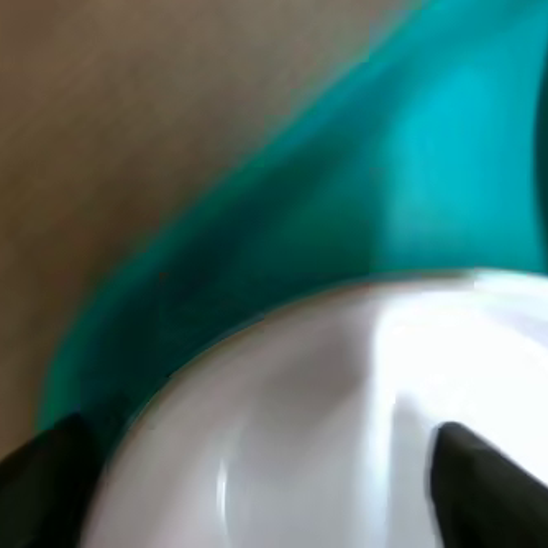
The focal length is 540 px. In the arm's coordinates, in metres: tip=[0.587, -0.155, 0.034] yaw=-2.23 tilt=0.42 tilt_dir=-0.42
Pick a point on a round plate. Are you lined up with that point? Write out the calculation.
Round plate: at (273, 455)
Where the gripper would land: (266, 423)
Gap right in the picture ≈ 0.001 m
Gap up in the picture ≈ -0.007 m
Picture right, in the arm's axes = (cos(yaw), sin(yaw)) = (cos(-2.23), sin(-2.23)) = (-0.612, -0.790)
Picture up, in the arm's axes = (-sin(yaw), cos(yaw)) = (0.790, -0.612)
Move = gap right × picture right + gap up × picture up = 0.001 × (-0.612, -0.790) + (-0.007) × (0.790, -0.612) = (-0.006, 0.003) m
Goal = tip + move = (0.587, -0.155) + (-0.006, 0.003) = (0.581, -0.152) m
Length of the move = √((-0.006)² + 0.003²) = 0.007 m
Lined up (within 0.02 m)? 0.007 < 0.02, so yes
